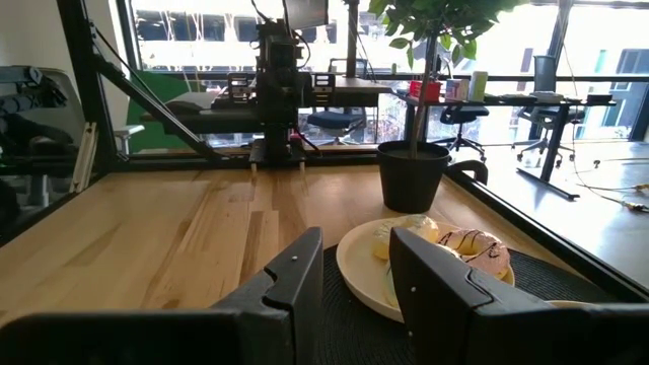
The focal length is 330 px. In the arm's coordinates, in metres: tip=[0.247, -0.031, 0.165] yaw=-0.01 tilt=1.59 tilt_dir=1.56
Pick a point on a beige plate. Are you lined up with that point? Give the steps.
Beige plate: pixel (361, 267)
Spot straight below the gripper: below the image
Offset right in the image: about 0.026 m
Offset up in the image: about 0.237 m
Image right, in the arm's axes = (cos(yaw), sin(yaw)) = (cos(-0.01), sin(-0.01)) = (1.000, -0.010)
Image up, in the arm's axes = (-sin(yaw), cos(yaw)) = (0.010, 1.000)
Move = offset right * image right + offset up * image up = 0.026 * (1.000, -0.010) + 0.237 * (0.010, 1.000) = (0.028, 0.237) m
New position = tip + move = (0.247, -0.031) + (0.028, 0.237) = (0.275, 0.206) m
Length of the move = sqrt(0.028^2 + 0.237^2) = 0.239 m
Lined up (within 0.02 m)? 0.239 >= 0.02, so no
